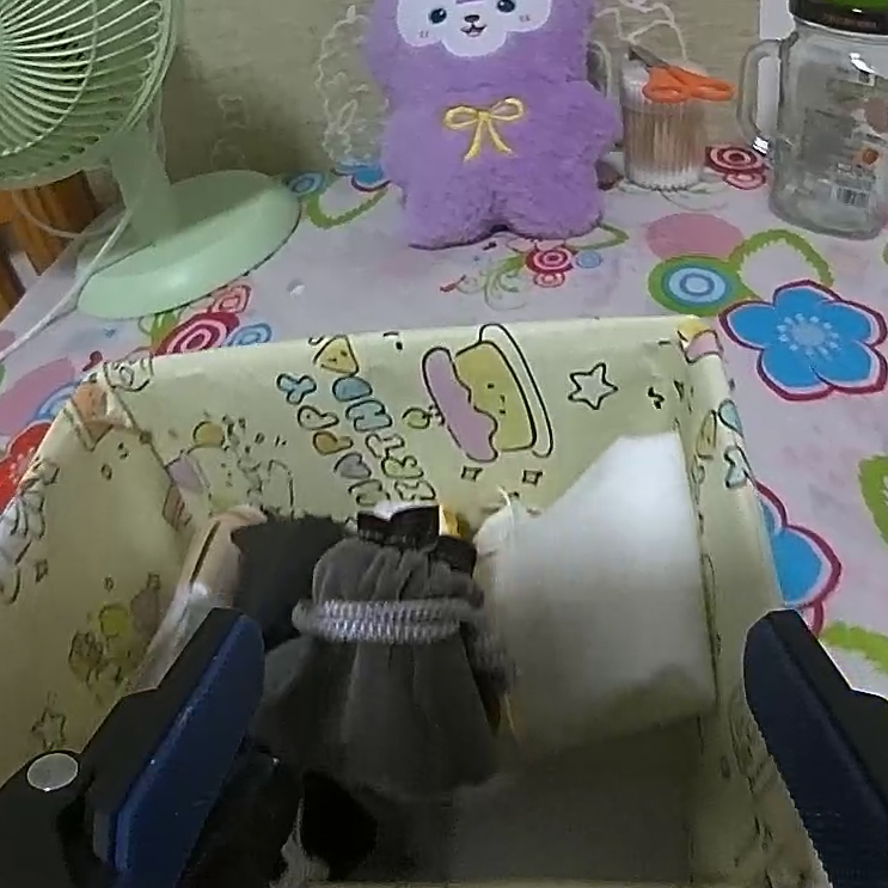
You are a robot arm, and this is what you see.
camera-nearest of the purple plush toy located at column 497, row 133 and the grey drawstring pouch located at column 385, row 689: the grey drawstring pouch
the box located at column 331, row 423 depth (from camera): 0.219 m
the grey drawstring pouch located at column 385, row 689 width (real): 0.046 m
